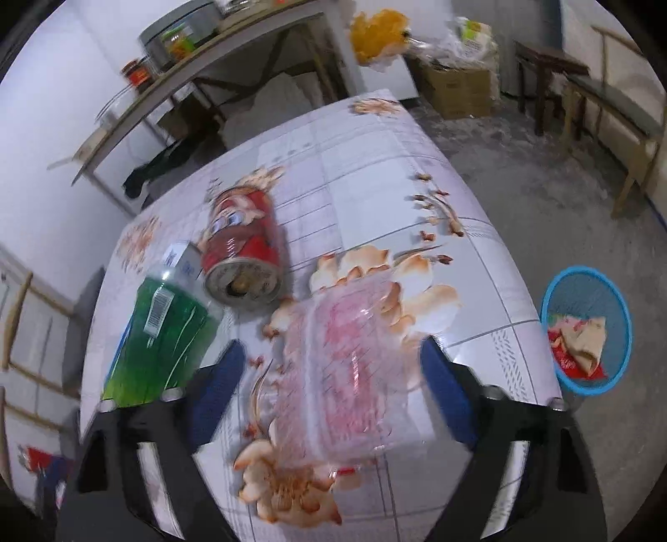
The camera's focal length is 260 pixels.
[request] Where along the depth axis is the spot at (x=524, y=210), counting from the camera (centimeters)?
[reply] 65.5
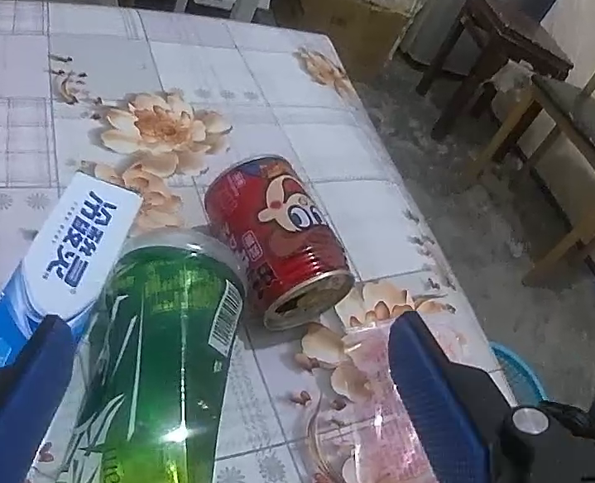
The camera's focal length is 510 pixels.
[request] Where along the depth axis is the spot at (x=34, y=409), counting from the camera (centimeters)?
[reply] 9.0
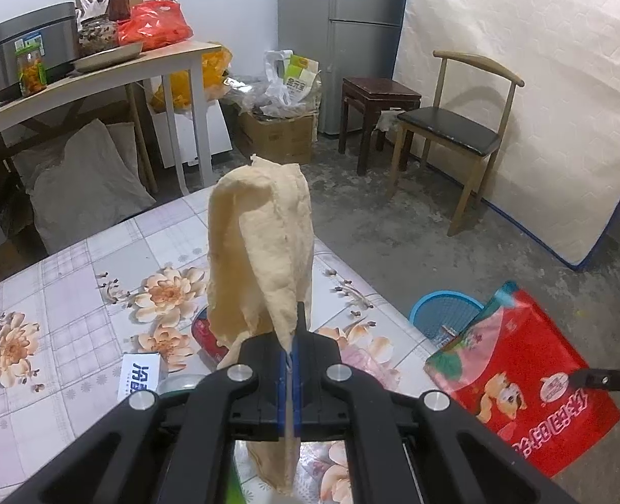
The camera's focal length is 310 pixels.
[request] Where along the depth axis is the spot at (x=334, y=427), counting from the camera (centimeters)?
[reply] 6.9
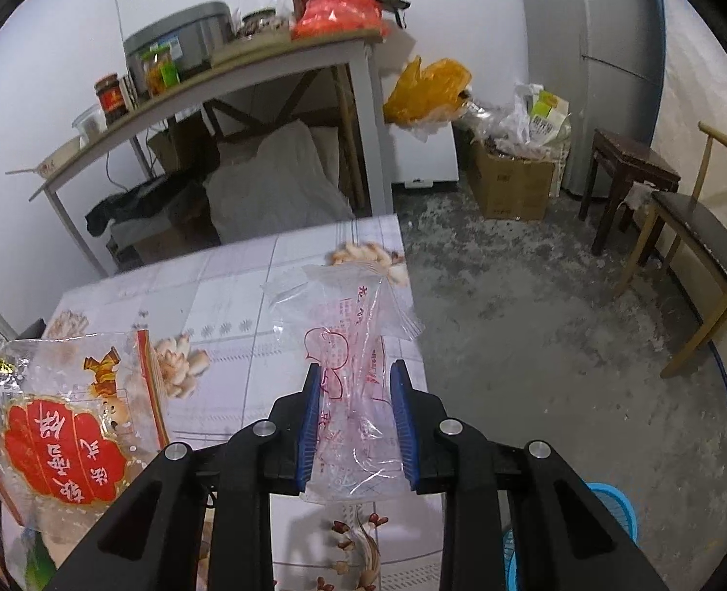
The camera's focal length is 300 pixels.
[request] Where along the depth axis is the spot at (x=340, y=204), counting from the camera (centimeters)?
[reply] 116.0
